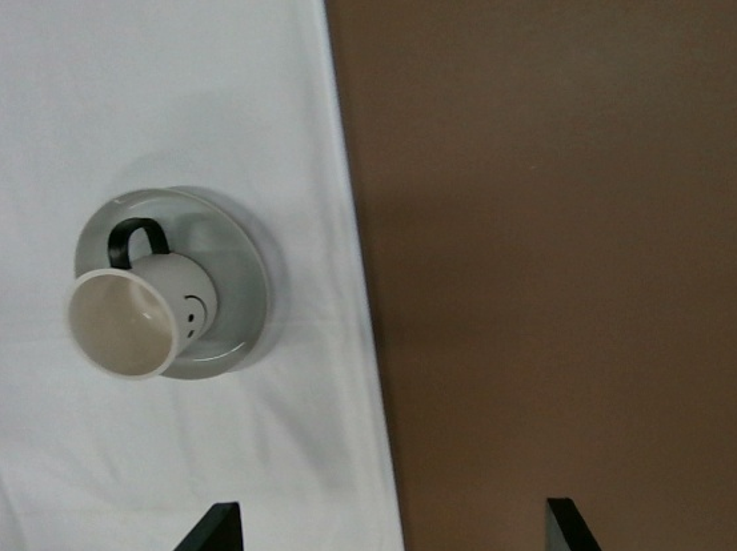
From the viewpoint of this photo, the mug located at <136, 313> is 50.1 centimeters away.
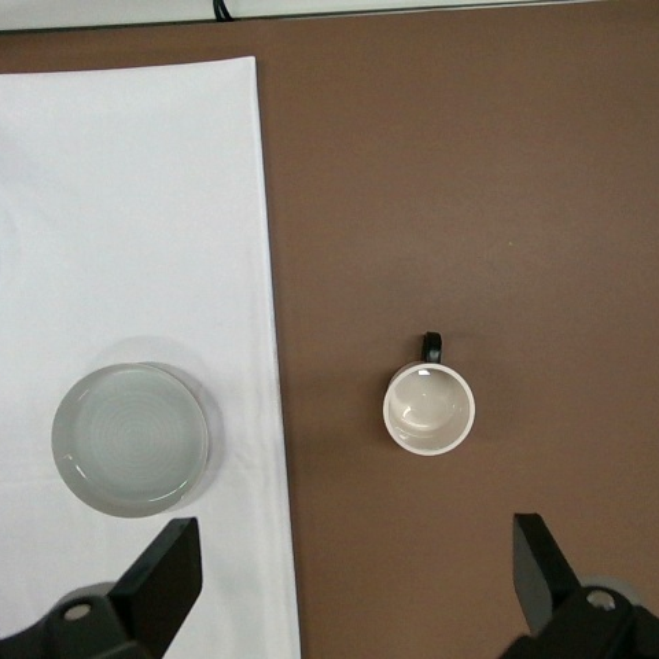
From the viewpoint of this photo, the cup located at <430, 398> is 63.4 centimeters away.
